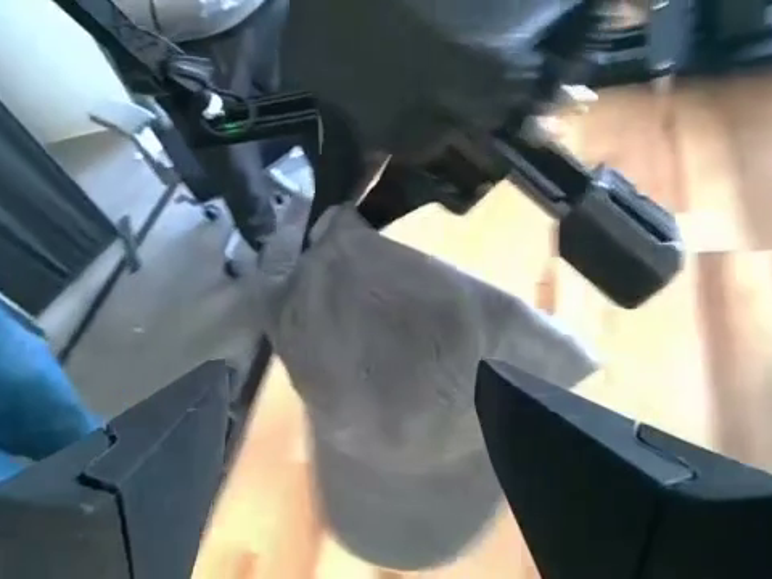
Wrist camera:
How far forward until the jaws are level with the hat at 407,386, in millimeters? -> 80 millimeters
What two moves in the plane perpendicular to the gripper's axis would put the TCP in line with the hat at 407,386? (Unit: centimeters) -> right by 2.6 centimeters / down by 5.0 centimeters
